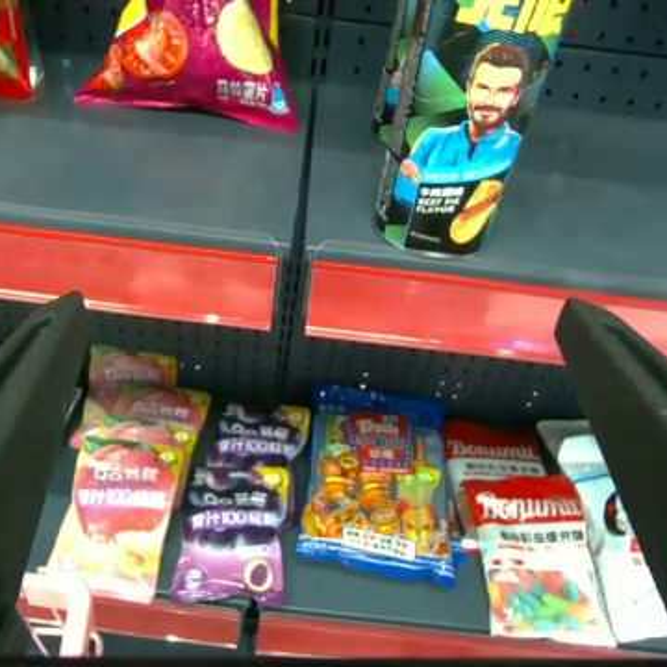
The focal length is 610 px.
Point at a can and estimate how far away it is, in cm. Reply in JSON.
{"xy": [477, 65], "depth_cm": 26.7}
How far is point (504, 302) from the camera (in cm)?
30.9
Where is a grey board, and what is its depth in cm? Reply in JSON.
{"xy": [658, 210], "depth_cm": 39.2}
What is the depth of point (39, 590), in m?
0.368
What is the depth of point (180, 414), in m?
0.727
